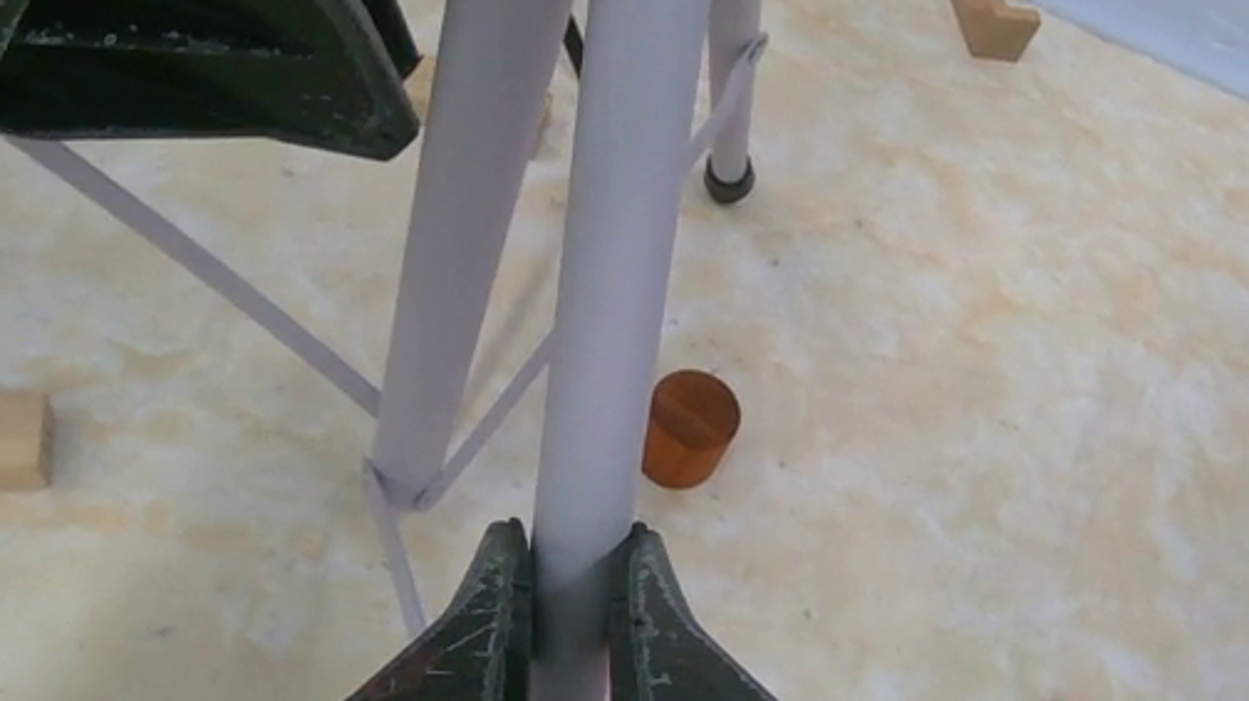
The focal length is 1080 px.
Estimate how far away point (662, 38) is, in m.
0.109
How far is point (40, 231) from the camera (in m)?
0.359
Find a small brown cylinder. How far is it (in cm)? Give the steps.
Pixel: (692, 424)
Endpoints: (684, 489), (701, 373)
Apparent size = √((701 - 684)² + (489 - 373)²) = 117 px
Actual size ≈ 3.8 cm
Depth = focal length · actual size / apparent size = 1080 · 3.8 / 117 = 35.1 cm
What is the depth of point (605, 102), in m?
0.112
